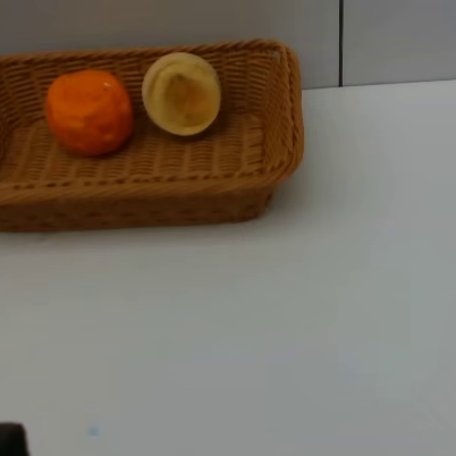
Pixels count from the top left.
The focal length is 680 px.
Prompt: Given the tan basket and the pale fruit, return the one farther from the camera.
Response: pale fruit

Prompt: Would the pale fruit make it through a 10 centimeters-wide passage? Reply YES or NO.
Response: YES

